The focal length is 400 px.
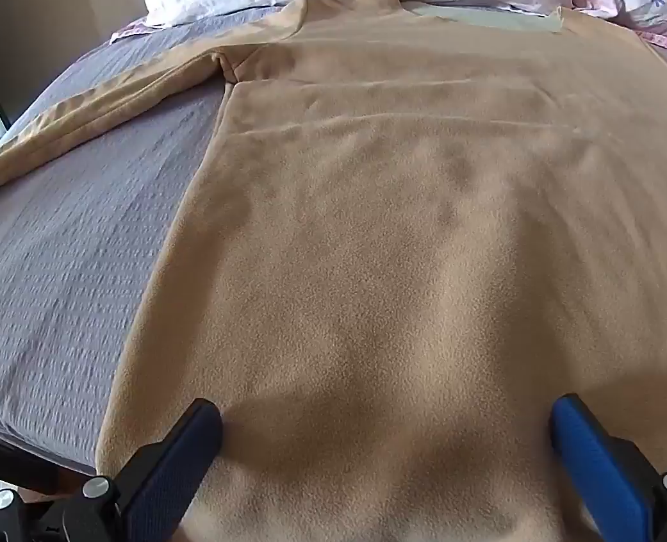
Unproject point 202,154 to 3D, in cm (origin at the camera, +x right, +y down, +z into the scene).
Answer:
(-7.3, -6.4, 20.5)

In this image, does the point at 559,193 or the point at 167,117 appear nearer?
the point at 559,193

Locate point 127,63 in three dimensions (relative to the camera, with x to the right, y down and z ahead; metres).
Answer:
(-0.230, -0.224, 0.345)

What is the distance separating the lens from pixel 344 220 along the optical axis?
15.7 centimetres

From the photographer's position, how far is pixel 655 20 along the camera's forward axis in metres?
0.29

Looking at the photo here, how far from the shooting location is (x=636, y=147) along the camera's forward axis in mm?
175

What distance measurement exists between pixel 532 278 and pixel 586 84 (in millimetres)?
202

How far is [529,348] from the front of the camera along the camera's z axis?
0.11 m

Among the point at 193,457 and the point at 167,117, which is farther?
the point at 167,117

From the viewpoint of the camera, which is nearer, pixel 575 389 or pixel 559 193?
pixel 575 389

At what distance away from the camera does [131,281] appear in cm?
15.7

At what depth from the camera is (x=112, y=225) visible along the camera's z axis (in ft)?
0.59

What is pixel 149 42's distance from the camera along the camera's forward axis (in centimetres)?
37.5

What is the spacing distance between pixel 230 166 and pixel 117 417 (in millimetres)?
125

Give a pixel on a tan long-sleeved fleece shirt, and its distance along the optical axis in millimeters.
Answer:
[452, 232], 147 millimeters

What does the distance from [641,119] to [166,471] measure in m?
0.31

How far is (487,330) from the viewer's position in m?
0.12

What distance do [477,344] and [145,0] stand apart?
567 mm

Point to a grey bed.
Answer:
(42, 270)
